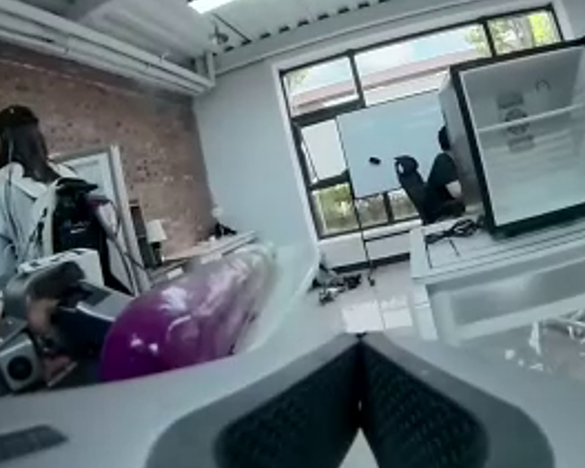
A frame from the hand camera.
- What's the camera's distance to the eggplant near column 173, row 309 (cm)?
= 14.3
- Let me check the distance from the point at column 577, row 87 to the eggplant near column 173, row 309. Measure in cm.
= 111.3
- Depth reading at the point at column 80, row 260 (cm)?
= 29.6
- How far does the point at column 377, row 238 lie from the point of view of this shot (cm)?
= 360.0
